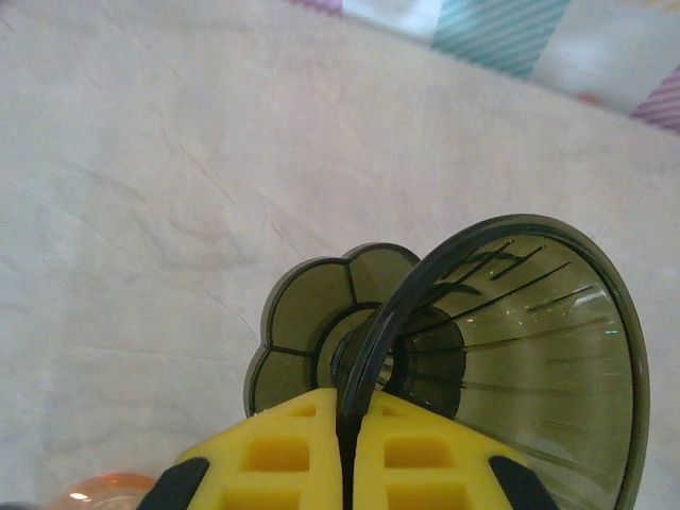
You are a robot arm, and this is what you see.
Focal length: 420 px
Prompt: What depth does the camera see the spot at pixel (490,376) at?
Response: 14.9 centimetres.

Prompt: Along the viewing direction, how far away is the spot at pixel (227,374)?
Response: 26.1 centimetres.

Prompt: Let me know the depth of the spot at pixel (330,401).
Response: 8.4 centimetres.

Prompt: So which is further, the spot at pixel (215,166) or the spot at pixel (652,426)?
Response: The spot at pixel (215,166).

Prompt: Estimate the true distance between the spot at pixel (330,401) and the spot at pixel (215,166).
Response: 26.6 centimetres.

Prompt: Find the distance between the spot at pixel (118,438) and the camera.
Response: 24.7 centimetres.

